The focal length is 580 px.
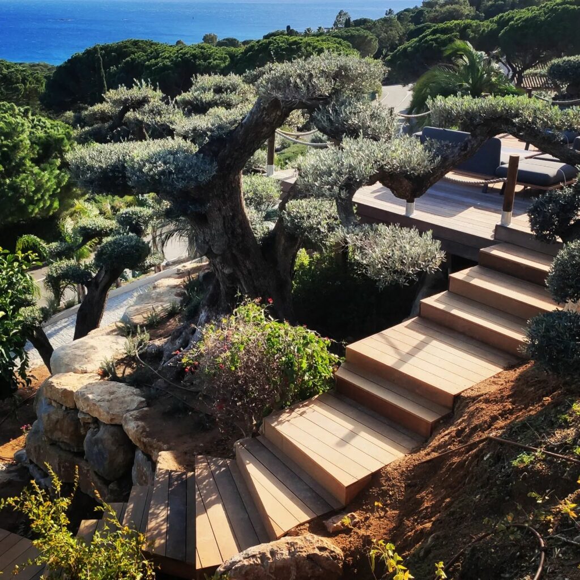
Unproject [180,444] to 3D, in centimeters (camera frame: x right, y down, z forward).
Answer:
(-112, 157, 586)

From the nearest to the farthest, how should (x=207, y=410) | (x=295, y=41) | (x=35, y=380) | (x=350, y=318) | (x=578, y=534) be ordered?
(x=578, y=534) < (x=207, y=410) < (x=350, y=318) < (x=35, y=380) < (x=295, y=41)

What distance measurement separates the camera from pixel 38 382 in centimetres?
1094

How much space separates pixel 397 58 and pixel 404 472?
3066cm

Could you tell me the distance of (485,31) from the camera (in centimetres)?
2798

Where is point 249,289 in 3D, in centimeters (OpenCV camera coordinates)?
(-51, -1, 727)

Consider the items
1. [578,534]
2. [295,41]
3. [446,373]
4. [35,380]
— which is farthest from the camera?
[295,41]

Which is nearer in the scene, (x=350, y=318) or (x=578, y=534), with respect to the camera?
(x=578, y=534)

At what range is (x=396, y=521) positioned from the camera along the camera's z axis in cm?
375

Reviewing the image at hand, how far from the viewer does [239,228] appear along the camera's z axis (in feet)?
22.9

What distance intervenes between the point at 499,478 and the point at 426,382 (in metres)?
1.51

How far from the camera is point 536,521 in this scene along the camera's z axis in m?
2.87

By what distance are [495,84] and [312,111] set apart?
28.1 feet

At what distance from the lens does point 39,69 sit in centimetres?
6281

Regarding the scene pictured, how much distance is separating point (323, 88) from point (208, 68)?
1013 inches

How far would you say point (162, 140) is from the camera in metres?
7.30

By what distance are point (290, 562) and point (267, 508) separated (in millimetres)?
700

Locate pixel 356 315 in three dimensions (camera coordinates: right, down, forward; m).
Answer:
(0.87, 0.33, 7.56)

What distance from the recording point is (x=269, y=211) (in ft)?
27.6

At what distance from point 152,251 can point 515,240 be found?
855 cm

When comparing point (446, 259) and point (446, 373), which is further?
point (446, 259)

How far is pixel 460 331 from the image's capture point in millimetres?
5754

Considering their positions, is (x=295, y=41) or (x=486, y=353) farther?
(x=295, y=41)
